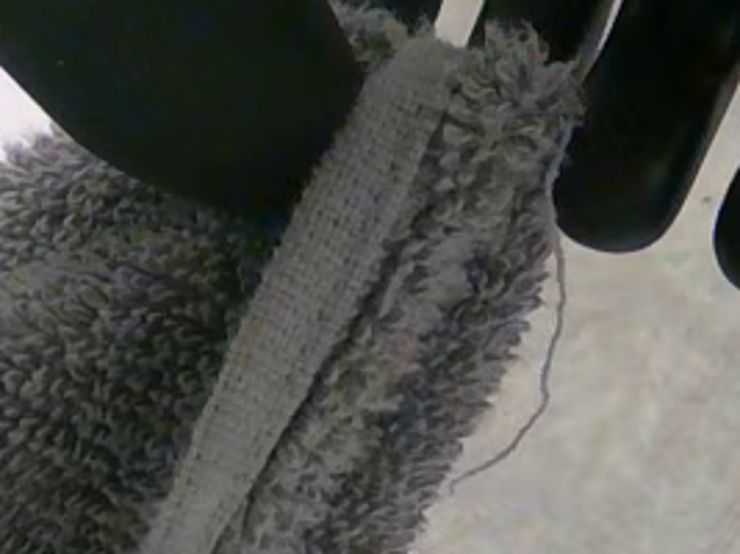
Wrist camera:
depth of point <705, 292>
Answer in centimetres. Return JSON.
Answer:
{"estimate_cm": 68.2}
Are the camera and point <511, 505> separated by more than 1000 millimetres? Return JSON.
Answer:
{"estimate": false}
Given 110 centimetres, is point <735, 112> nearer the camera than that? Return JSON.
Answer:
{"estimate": true}
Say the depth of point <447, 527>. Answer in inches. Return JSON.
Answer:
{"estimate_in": 30.3}
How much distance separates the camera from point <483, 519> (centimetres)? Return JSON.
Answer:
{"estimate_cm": 75.6}
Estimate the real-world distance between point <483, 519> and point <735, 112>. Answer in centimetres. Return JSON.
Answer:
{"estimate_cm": 32.3}
